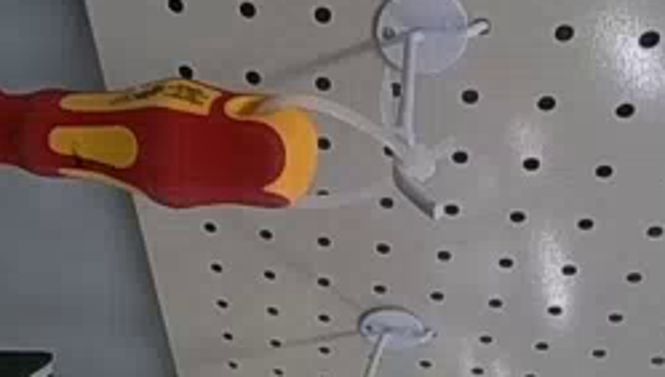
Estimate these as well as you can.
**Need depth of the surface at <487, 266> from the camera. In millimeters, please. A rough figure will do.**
278

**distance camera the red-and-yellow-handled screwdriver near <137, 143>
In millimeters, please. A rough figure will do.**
137

